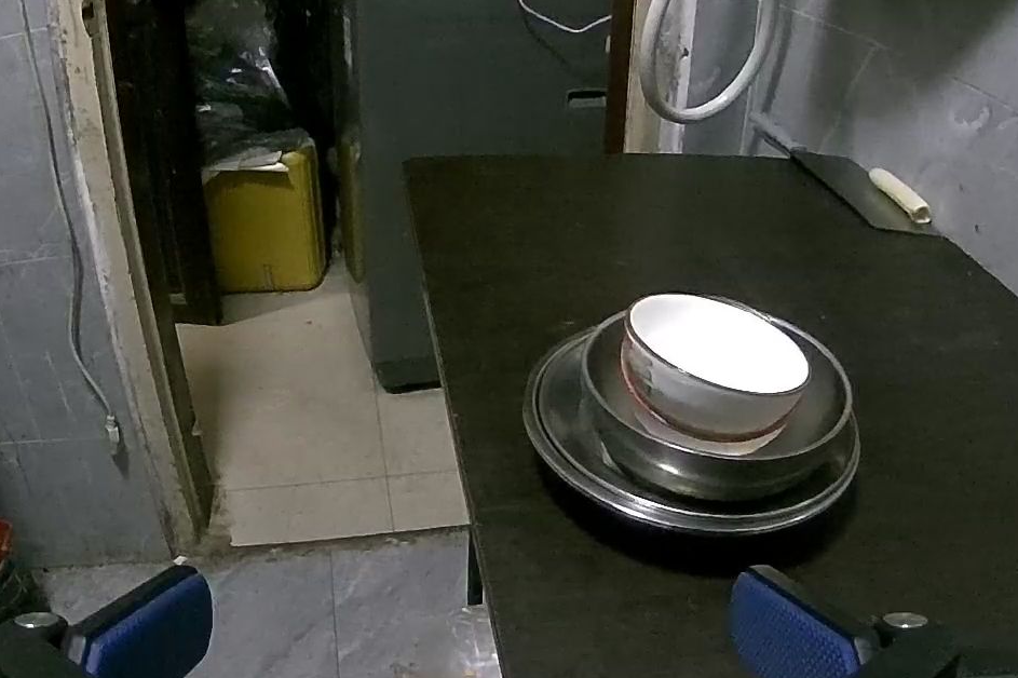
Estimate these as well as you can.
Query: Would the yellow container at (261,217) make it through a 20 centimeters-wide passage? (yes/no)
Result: No
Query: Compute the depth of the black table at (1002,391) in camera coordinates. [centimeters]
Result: 44.9
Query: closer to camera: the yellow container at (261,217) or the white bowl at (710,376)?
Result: white bowl
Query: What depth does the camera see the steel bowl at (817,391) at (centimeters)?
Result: 35.5
